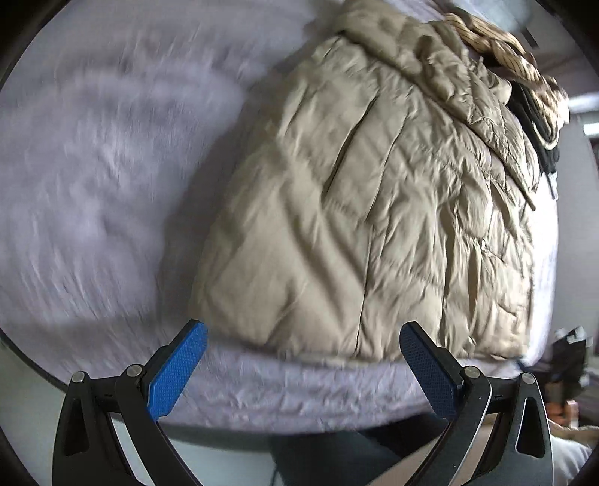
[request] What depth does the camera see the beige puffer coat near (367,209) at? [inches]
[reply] ~6.6 inches
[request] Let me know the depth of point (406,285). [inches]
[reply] ~6.9 inches
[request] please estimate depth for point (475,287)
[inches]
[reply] ~8.4 inches
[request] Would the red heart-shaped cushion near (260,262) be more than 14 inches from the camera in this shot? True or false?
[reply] I can't find the red heart-shaped cushion in this picture.
